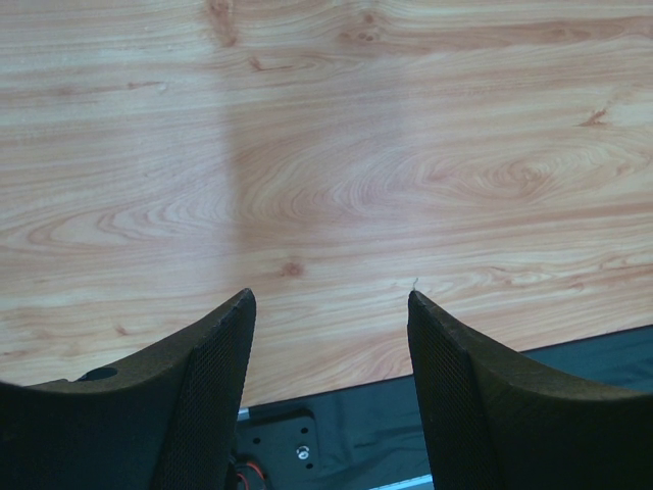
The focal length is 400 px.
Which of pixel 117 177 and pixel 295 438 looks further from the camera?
pixel 295 438

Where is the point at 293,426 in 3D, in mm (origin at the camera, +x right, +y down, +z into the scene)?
(-34, 152, 337)

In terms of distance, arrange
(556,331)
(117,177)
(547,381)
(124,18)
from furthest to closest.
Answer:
(556,331) → (117,177) → (124,18) → (547,381)

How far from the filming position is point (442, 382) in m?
0.101

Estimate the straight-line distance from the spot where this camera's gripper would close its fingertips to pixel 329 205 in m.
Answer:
0.148

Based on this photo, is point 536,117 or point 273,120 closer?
point 273,120

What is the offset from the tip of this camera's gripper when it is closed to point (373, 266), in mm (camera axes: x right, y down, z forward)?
(33, -6, 161)

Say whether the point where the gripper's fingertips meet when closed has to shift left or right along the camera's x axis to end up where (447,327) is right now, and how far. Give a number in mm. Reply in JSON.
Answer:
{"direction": "right", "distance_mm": 32}

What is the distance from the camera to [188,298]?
28.9 cm

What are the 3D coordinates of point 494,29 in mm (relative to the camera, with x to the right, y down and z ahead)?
(110, -150, 270)

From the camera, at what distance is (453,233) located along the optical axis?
315 millimetres

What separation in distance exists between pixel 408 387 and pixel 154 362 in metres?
0.308

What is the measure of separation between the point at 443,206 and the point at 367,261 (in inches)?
2.82

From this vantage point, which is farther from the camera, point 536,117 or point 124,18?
point 536,117

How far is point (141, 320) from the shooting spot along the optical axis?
11.30 inches

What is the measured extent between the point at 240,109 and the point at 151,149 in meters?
0.062

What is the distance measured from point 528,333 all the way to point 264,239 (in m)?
0.255

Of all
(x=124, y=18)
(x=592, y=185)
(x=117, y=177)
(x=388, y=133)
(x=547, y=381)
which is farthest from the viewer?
(x=592, y=185)

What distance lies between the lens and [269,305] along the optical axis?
0.303 meters

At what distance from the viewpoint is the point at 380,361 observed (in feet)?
1.116

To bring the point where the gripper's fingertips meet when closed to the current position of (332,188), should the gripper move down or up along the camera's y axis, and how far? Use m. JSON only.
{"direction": "up", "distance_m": 0.063}

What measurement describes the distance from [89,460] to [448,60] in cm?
29.1

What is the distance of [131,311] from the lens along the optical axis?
0.284 m

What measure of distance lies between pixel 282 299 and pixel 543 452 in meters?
0.257

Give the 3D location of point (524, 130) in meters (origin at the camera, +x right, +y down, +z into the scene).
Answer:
(0.145, -0.089, 0.298)

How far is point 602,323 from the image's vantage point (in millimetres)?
378

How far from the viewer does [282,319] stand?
30.9 centimetres
